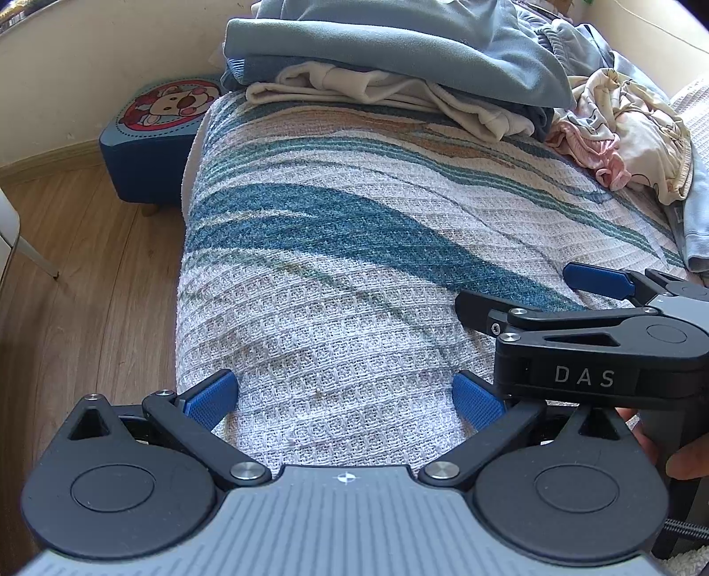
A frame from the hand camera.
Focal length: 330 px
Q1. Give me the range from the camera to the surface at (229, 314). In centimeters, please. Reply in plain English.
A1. The camera's distance to the surface at (229, 314) comes out to 15.1 cm.

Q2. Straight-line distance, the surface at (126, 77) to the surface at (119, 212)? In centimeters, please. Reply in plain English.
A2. The vector from the surface at (126, 77) to the surface at (119, 212) has a length of 32.8 cm.

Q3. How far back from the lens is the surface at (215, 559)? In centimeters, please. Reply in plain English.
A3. The surface at (215, 559) sits 3.7 cm from the camera.

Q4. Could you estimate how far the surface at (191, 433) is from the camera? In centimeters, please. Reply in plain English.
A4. The surface at (191, 433) has a depth from the camera of 7.3 cm.

